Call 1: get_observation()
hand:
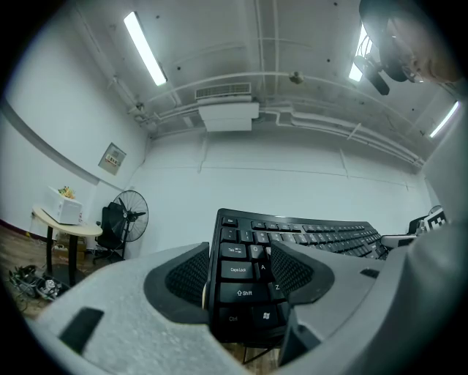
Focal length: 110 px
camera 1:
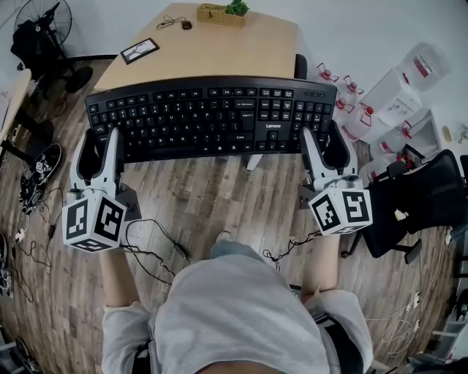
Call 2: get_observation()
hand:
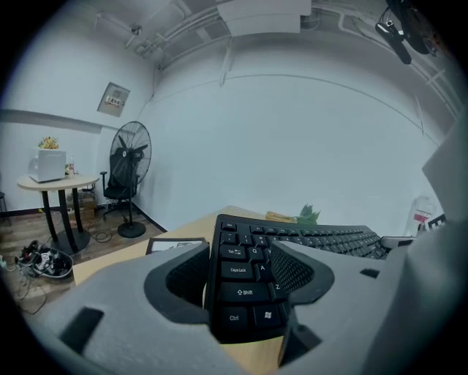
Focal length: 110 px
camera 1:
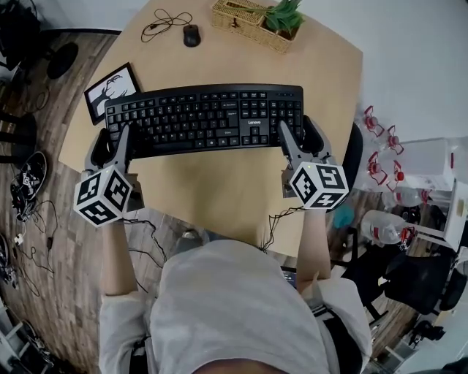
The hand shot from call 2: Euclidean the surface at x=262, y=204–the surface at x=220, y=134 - 0.76 meters
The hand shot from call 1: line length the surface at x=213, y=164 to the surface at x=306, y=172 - 1.54 meters
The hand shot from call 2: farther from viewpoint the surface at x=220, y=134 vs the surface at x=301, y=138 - the surface at x=220, y=134
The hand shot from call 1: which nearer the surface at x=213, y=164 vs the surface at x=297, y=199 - the surface at x=297, y=199
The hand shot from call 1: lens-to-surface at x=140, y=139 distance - 2.06 meters
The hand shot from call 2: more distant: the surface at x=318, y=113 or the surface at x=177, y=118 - the surface at x=177, y=118
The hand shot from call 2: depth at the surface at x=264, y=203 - 0.89 meters
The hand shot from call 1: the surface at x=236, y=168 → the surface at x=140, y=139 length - 2.51 meters
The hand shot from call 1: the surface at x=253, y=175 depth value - 1.68 meters
